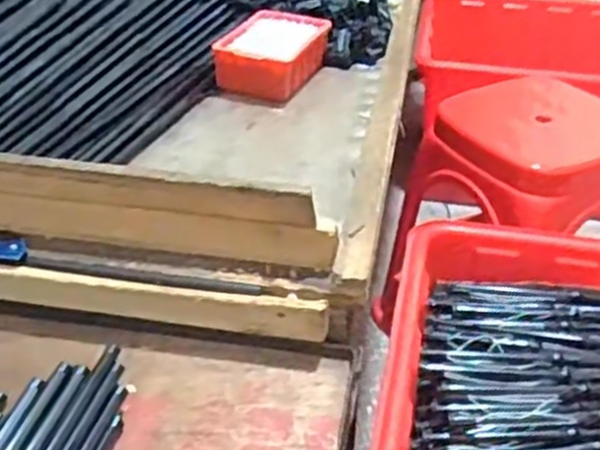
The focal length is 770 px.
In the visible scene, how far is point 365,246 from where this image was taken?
625mm

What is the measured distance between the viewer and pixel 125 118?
0.81 meters

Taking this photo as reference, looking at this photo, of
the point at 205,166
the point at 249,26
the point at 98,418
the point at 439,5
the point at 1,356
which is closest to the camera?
the point at 98,418

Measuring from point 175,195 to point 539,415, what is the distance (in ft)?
1.94

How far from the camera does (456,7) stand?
199.4 centimetres

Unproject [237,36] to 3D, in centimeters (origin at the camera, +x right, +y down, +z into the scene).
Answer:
(-7.4, -22.4, 91.5)

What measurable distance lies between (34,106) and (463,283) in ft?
2.31

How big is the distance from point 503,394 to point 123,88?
605 millimetres

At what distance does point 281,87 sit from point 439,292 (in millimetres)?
469

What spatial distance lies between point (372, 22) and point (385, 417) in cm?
51.8

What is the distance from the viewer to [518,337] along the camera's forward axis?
1.07m

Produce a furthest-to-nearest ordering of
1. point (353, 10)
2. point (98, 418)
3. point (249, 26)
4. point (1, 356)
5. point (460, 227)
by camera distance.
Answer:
1. point (460, 227)
2. point (353, 10)
3. point (249, 26)
4. point (1, 356)
5. point (98, 418)

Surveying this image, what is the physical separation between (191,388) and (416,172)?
0.86 metres

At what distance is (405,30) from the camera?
3.349 ft

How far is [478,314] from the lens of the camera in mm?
1139

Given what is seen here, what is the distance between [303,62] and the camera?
0.91 m

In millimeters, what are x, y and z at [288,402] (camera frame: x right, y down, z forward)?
(-8, 131, 575)

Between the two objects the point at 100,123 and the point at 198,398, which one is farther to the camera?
the point at 100,123

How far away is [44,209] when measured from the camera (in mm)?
657

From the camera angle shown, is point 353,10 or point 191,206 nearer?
point 191,206

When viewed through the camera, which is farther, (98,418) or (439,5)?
(439,5)

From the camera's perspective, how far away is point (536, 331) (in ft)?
3.56

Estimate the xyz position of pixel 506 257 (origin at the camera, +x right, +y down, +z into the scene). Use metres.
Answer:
(0.313, 0.048, 1.168)
